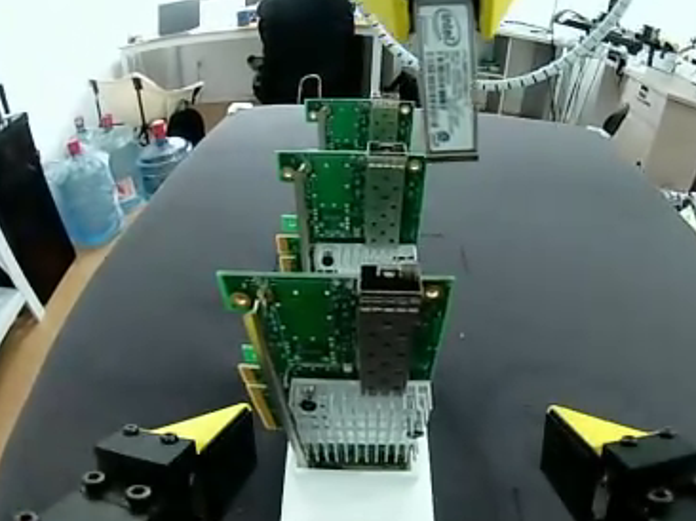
### What's the camera's distance to point <147, 164>? Answer in centimeters.
146.9

### What's the camera's distance to point <491, 118>? Answer in centimeters.
63.1

### What's the camera's distance to point <105, 424>? Answer in centimeters.
21.8

### What's the camera's distance to point <208, 42>? Answer in centimeters.
275.5

### What's the camera's distance to point <594, 208>? Answer in centimeters.
41.2

### What's the camera's distance to point <206, 242>? Answer in centimeters.
36.7

### If I'm looking through this camera, how far away is point <120, 217>? Answer in centimeters.
169.4

### I need the actual distance from point <491, 118> to point <120, 217>, not the on-screen one. Answer in centimeters.
171.1

